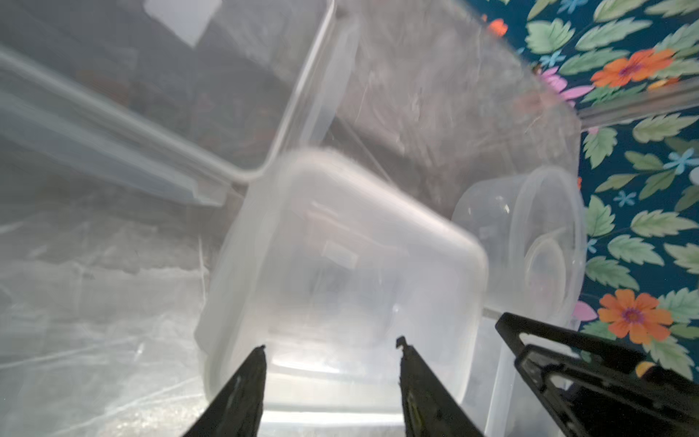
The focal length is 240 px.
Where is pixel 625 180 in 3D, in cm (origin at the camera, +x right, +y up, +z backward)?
(56.3, 7.3, -47.7)

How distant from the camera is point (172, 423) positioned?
0.496ft

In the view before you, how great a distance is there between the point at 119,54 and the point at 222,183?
0.084m

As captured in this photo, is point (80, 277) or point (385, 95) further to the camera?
point (385, 95)

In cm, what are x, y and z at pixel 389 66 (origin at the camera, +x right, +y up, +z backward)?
(4.9, 13.9, -23.6)

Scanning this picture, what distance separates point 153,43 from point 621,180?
0.751m

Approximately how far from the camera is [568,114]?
0.452 meters

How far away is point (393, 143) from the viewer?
0.239 m

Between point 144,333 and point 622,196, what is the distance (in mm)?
760

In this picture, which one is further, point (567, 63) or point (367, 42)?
point (567, 63)

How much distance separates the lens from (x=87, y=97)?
5.18 inches

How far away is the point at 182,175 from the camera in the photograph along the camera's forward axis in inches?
6.03

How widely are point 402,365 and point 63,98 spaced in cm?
20.3

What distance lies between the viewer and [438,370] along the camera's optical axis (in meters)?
0.241

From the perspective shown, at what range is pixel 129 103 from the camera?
0.140m

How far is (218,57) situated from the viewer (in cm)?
16.3

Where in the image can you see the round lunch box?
(536, 243)

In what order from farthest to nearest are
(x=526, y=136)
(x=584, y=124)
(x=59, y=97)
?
(x=584, y=124) → (x=526, y=136) → (x=59, y=97)
